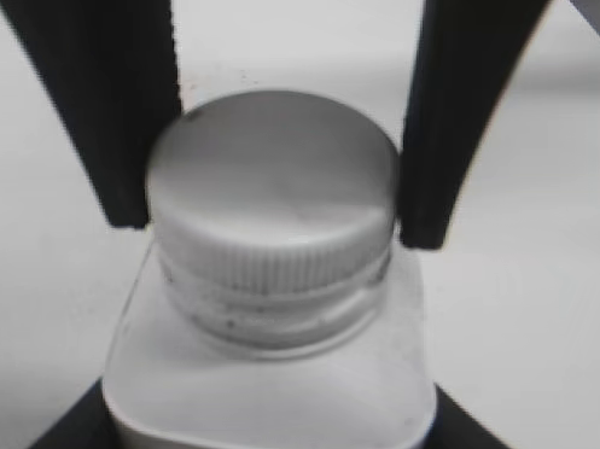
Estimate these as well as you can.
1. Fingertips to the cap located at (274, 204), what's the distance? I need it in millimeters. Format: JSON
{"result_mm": 60}
